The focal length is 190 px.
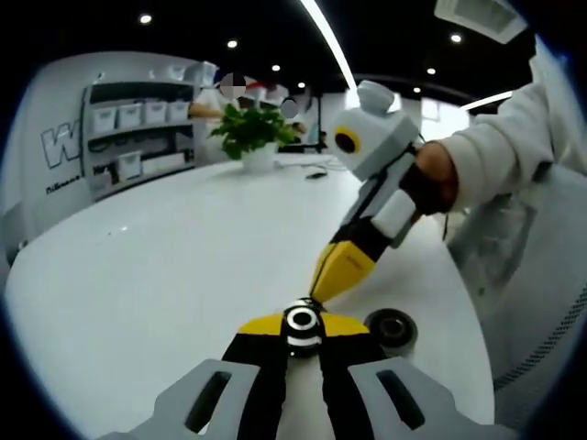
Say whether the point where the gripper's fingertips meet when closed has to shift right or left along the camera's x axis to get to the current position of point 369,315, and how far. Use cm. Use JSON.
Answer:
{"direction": "right", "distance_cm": 4.8}

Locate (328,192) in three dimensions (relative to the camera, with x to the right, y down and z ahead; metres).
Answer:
(0.079, -0.085, 0.499)

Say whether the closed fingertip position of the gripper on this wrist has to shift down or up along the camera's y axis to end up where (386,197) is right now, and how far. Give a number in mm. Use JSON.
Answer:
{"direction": "up", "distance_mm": 78}

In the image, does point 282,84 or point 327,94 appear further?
point 327,94

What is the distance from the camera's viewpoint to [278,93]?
153.50 inches

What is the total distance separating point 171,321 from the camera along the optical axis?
0.414 ft

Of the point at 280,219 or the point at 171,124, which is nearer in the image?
the point at 280,219

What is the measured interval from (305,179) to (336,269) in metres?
0.549

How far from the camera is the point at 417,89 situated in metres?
3.402

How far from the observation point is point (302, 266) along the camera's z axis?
21.0 cm

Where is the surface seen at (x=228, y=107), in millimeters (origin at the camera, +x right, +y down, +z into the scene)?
(-290, -487, 669)

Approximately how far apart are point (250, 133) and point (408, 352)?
2.576 ft

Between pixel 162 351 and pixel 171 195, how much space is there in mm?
534

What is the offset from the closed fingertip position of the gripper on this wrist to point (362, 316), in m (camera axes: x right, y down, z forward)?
(0.050, 0.018, 0.027)

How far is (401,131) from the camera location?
132mm

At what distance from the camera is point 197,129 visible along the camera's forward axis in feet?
6.297

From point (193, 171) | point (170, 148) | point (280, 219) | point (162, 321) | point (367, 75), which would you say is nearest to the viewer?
point (162, 321)

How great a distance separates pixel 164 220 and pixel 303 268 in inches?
12.08

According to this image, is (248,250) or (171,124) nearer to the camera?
(248,250)

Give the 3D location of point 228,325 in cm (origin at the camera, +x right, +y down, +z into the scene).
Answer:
(-5.5, 8.0, 13.3)

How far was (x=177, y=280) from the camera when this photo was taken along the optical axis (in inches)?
6.89

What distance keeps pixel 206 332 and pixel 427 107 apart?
19.461 feet

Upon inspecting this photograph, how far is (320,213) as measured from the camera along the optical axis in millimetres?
358

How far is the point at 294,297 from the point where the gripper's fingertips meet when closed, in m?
0.052

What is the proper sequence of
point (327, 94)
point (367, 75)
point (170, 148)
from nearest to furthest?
1. point (170, 148)
2. point (367, 75)
3. point (327, 94)

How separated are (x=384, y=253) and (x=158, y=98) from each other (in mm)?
3039

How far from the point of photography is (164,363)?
0.290 feet
